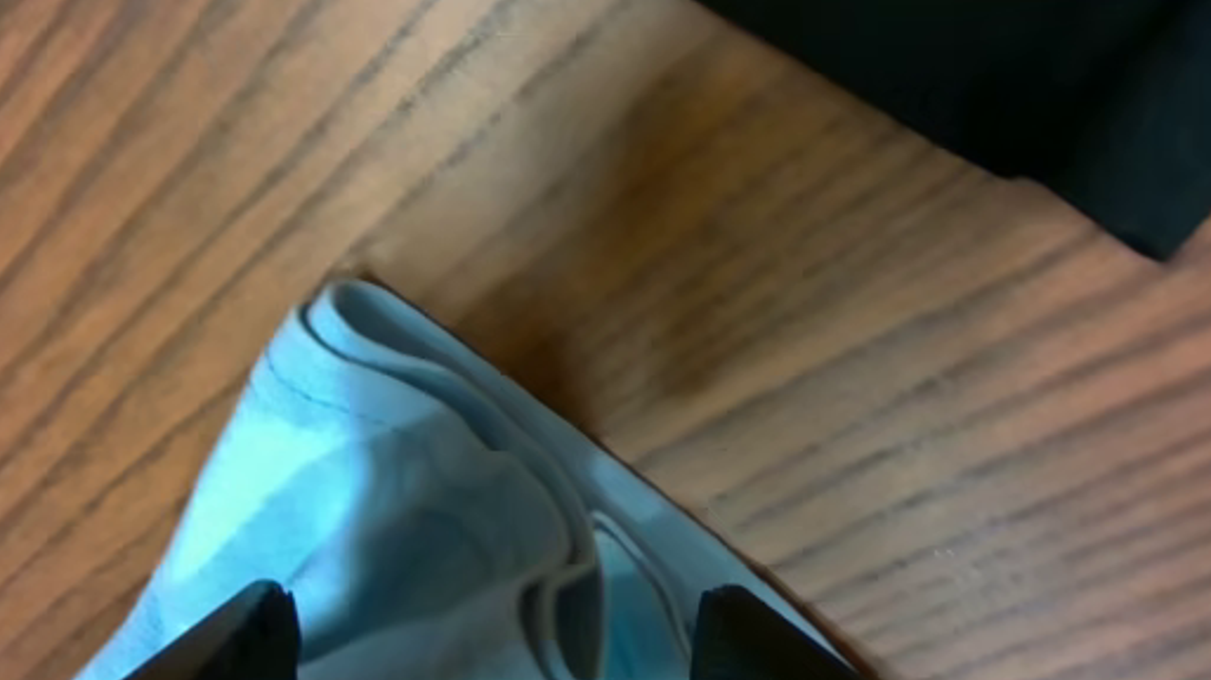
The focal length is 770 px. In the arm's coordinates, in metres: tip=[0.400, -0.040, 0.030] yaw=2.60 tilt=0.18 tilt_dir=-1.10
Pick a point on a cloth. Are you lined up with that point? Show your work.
Cloth: at (461, 537)
Spot straight below the gripper: (506, 567)
Offset right in the image: about -0.008 m
Offset up in the image: about 0.001 m
Image right, in the arm's axes = (cos(yaw), sin(yaw)) = (cos(2.60), sin(2.60)) = (-0.857, 0.516)
Image up, in the arm's axes = (-sin(yaw), cos(yaw)) = (-0.516, -0.857)
Move = offset right * image right + offset up * image up = -0.008 * (-0.857, 0.516) + 0.001 * (-0.516, -0.857) = (0.006, -0.005) m
New position = tip + move = (0.400, -0.040) + (0.006, -0.005) = (0.406, -0.045) m
Length of the move = sqrt(0.006^2 + (-0.005)^2) = 0.008 m
Lined up (within 0.02 m)? 0.008 < 0.02, so yes
